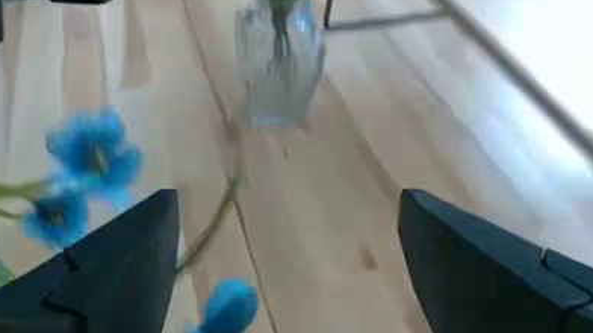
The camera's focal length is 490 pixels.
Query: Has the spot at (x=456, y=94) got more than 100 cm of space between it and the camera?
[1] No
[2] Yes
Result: 1
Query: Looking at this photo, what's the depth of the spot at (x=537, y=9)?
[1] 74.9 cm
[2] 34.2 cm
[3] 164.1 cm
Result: 2
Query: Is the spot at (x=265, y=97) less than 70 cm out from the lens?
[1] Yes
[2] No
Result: 1
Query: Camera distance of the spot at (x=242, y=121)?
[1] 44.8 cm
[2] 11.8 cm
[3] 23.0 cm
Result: 1
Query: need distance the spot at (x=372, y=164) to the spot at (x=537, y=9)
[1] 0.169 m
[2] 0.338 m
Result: 1
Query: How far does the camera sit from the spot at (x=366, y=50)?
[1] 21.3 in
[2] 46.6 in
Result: 1
